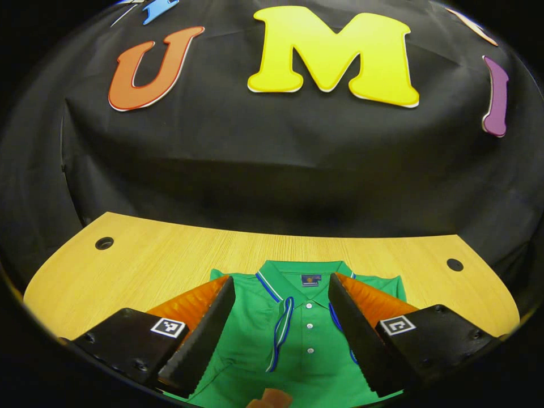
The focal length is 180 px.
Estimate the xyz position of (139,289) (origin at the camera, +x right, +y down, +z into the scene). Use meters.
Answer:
(-0.232, 0.168, 0.220)

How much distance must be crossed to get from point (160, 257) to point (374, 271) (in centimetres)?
44.5

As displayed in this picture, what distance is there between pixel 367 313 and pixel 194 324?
3.53 inches

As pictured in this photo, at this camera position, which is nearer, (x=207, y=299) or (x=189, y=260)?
(x=207, y=299)

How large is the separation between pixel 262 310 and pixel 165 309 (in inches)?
8.34

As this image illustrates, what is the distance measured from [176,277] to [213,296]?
23.2 centimetres

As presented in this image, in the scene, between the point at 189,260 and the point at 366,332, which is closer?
the point at 366,332

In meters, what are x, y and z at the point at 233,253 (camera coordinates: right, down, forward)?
(-0.080, 0.115, 0.360)

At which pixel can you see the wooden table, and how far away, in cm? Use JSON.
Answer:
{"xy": [155, 260], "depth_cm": 29.9}

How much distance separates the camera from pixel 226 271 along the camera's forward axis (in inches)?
11.93

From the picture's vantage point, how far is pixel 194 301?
8.7 cm

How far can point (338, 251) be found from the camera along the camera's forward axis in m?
0.38

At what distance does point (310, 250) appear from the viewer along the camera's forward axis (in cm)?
38.6

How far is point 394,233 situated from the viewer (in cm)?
44.6

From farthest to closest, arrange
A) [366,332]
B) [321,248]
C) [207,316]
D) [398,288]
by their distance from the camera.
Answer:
[321,248] → [398,288] → [207,316] → [366,332]

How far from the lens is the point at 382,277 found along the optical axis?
0.954 feet

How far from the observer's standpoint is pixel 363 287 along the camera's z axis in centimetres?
10.0

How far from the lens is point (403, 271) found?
31.3cm

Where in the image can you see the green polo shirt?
[302, 339]
